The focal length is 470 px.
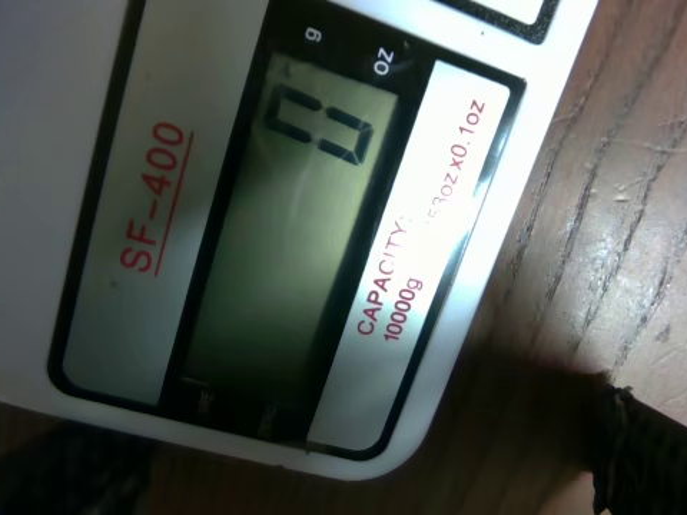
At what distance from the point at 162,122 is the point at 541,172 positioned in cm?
6.5

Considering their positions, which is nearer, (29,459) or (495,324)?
(29,459)

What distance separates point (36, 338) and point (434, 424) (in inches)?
2.86

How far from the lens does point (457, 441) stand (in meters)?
0.096

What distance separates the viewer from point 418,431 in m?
0.081

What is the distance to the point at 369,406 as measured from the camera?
0.258 ft

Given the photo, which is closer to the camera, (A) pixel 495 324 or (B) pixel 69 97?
(B) pixel 69 97

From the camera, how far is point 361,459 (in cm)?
8.1

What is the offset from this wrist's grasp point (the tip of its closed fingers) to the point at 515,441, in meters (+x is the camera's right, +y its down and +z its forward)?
(0.031, 0.005, 0.000)

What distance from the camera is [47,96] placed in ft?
0.214

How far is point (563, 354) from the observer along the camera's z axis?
0.299ft

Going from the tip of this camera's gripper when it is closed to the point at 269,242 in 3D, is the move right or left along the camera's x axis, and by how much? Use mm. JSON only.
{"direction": "left", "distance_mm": 17}

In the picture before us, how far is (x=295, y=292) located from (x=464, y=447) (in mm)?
53

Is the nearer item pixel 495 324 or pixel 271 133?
pixel 271 133

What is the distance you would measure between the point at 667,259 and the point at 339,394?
68mm

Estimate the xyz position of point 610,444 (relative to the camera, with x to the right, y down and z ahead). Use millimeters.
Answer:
(54, 38, 89)

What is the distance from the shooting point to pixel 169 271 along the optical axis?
0.236 feet

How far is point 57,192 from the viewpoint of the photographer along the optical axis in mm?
68

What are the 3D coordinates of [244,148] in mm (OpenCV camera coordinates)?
(-14, -16, 69)

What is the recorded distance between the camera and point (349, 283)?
7.4 cm

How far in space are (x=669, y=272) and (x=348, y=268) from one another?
0.212 feet

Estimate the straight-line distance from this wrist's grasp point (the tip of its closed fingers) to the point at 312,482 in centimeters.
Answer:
2.0

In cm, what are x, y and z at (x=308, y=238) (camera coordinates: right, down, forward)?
(-0.5, -0.3, 7.2)

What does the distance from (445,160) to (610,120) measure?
3.7 centimetres
